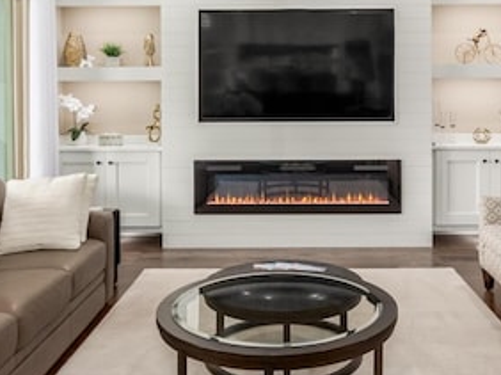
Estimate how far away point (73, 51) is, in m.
5.36
